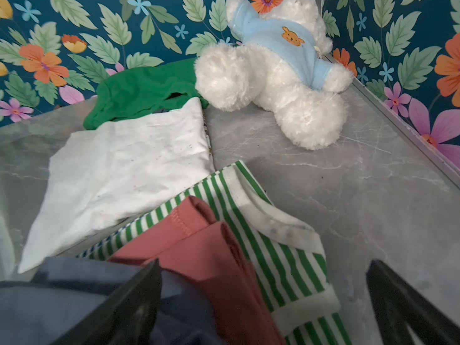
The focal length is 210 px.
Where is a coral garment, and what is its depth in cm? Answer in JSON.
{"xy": [194, 245], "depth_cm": 13.1}
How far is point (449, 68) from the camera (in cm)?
25.5
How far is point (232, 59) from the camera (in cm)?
21.1
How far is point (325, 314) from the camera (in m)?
0.128
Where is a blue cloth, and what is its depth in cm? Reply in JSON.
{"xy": [279, 35], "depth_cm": 28.2}
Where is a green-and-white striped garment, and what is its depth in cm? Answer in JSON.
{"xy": [298, 293], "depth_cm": 13.4}
